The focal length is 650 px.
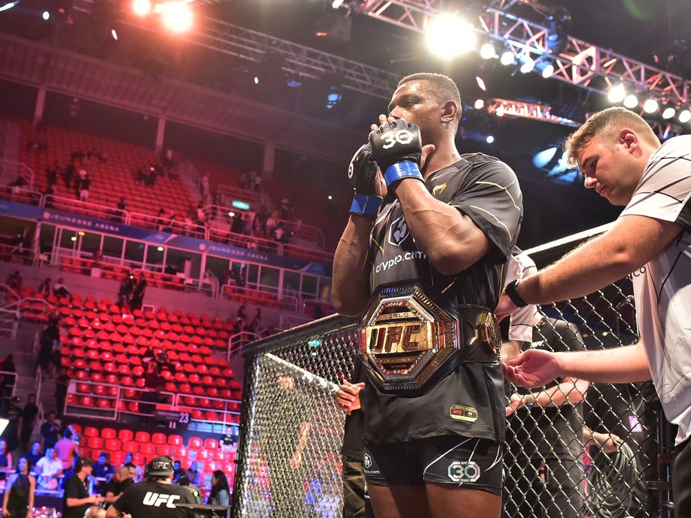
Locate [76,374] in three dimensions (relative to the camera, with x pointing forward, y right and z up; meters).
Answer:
(13.43, -5.55, -2.38)

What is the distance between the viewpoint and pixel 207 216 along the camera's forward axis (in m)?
19.5

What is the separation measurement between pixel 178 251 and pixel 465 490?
19877 millimetres

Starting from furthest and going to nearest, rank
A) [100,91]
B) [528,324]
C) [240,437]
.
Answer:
[100,91], [240,437], [528,324]

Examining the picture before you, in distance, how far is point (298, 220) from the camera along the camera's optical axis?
21.2 metres

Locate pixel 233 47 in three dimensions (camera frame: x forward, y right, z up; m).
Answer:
(17.86, -3.08, 5.79)

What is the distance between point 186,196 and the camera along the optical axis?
67.4ft

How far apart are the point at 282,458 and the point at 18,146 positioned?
18.6 metres

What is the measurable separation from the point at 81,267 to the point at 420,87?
54.0 ft

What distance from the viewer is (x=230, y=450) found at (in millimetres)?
12956

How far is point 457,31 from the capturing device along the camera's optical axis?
399 inches

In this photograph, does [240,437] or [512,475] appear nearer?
[512,475]

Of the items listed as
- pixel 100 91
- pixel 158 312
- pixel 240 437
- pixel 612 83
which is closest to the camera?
pixel 240 437

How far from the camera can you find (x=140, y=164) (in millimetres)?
20938

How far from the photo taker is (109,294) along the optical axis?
16638 millimetres

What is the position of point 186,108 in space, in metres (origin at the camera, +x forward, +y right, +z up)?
(20.81, -5.09, 4.81)

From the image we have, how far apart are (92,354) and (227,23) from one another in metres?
7.92

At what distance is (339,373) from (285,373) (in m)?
0.50

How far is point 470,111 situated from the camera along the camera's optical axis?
1360 centimetres

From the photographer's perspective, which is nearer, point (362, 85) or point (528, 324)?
point (528, 324)

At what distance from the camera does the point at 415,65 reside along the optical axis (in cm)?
1393

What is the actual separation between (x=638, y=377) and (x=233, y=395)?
1378 centimetres
